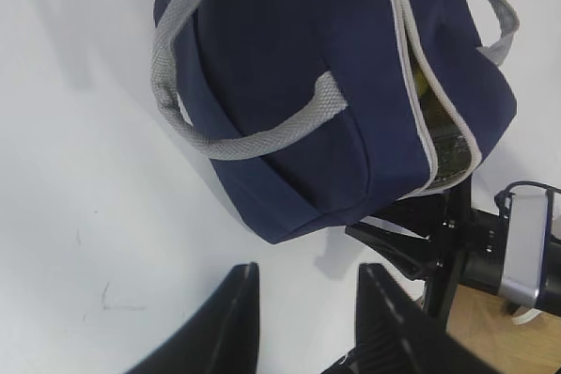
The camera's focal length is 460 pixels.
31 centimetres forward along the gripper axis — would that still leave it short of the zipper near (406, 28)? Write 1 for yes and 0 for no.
0
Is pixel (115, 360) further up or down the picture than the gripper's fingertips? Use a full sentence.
In the picture, pixel (115, 360) appears further down.
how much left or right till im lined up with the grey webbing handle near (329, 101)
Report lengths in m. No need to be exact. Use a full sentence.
The side offset from the fingertips to the grey webbing handle near (329, 101) works out to 0.01 metres to the right.
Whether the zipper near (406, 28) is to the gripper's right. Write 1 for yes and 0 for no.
1
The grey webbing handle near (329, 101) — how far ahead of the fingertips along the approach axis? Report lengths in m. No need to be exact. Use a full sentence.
Measured along the approach axis, the fingertips are short of the grey webbing handle near (329, 101) by 0.12 metres.
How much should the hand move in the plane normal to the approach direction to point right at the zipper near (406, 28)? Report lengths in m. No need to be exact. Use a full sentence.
The in-plane displacement from the gripper axis to the zipper near (406, 28) amounts to 0.06 metres to the right and 0.06 metres up.
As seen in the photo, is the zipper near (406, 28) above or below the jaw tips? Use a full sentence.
The zipper near (406, 28) appears above the jaw tips in the photo.
